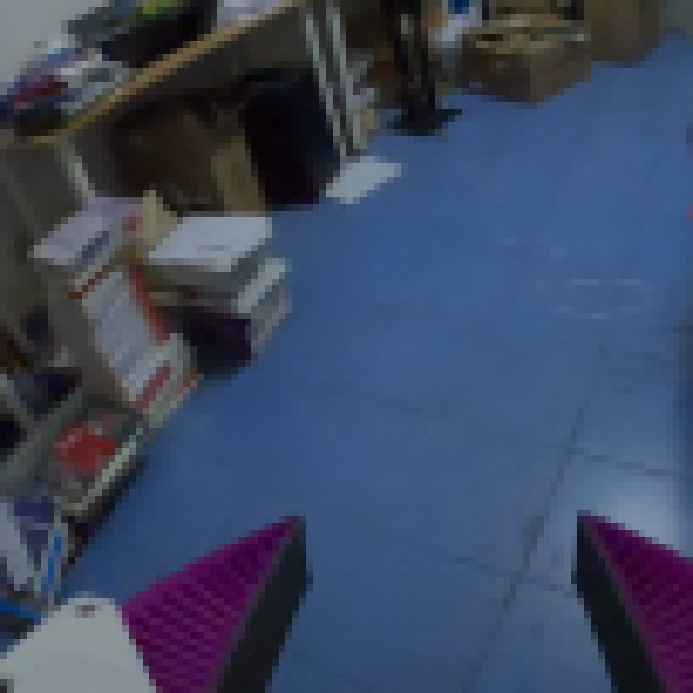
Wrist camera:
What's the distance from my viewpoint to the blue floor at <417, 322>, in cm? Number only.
156.3

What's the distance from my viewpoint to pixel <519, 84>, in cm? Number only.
240.2

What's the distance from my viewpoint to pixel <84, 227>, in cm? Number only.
127.7

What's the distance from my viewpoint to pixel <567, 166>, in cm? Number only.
196.9

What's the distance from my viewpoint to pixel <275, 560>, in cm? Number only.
13.9

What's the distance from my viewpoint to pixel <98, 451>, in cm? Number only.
131.3

